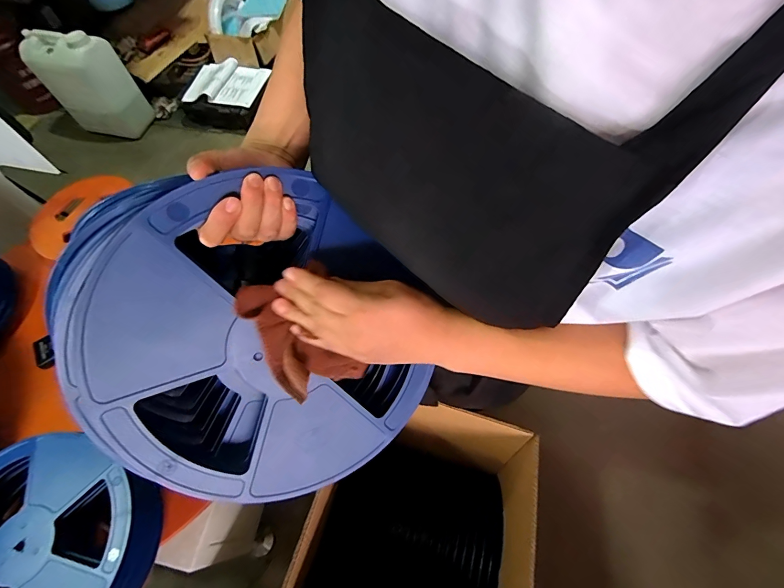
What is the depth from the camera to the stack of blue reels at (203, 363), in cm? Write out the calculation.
Edge pixels: (56, 368), (434, 368)
Physical size parallel to the image plane ≈ 39.9 cm
Apparent size = 434 - 56 = 378 px
Focal length ≈ 380 px
Depth = focal length · physical size / apparent size = 380 · 39.9 / 378 = 40.1 cm
